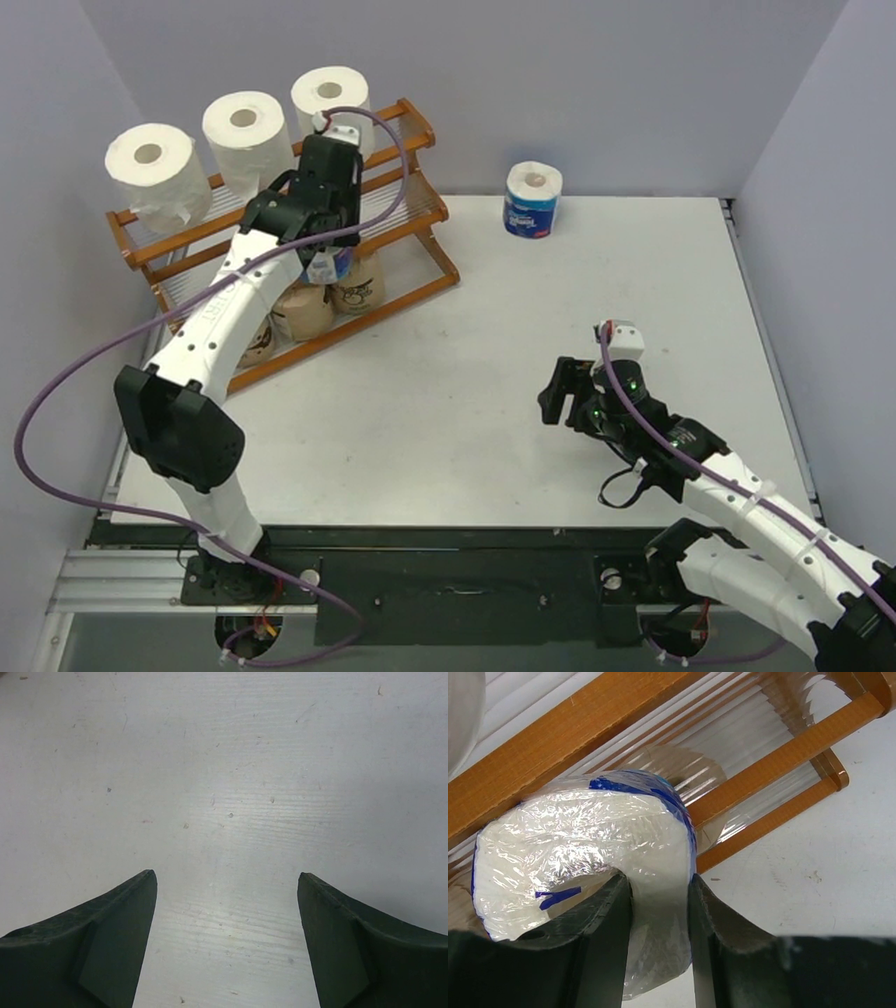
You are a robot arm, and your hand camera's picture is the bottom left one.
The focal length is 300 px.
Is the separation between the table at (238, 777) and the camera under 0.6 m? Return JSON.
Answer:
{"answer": true}
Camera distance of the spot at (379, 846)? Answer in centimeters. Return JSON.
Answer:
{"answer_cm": 22.5}
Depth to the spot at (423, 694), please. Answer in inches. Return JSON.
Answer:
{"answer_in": 8.7}
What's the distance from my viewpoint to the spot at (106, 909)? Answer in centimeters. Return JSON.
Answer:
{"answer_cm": 9.3}
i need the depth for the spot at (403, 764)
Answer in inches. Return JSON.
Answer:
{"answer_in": 8.8}
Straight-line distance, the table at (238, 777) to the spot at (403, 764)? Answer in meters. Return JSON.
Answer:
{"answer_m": 0.129}
